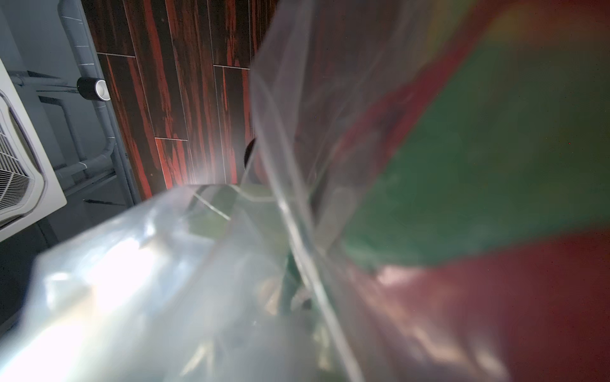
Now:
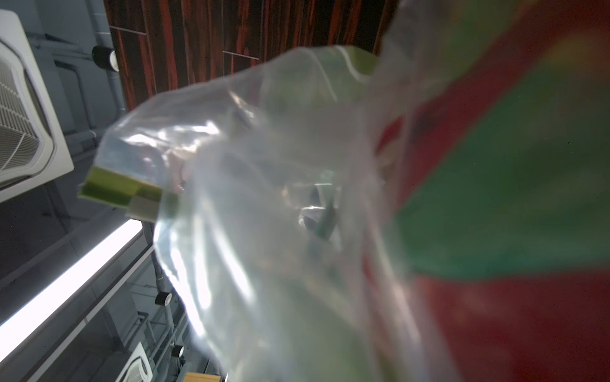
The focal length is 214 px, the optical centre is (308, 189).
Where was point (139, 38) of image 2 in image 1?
[128, 62]
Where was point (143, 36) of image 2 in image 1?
[132, 59]
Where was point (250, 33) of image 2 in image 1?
[239, 44]
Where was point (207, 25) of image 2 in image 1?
[196, 41]
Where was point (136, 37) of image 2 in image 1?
[125, 60]
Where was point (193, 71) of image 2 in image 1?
[185, 88]
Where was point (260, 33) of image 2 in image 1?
[249, 44]
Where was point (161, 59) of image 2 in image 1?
[152, 79]
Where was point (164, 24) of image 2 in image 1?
[152, 44]
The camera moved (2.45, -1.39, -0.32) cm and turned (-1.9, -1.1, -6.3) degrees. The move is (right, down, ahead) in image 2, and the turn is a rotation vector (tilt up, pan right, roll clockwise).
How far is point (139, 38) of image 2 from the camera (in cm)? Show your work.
Same point in image 1: (128, 62)
Lens distortion: small, but non-square pixels can throw off triangulation
Depth ≈ 65.1 cm
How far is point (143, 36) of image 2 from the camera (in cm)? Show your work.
Same point in image 1: (132, 59)
Lens distortion: small, but non-square pixels can throw off triangulation
Depth ≈ 64.7 cm
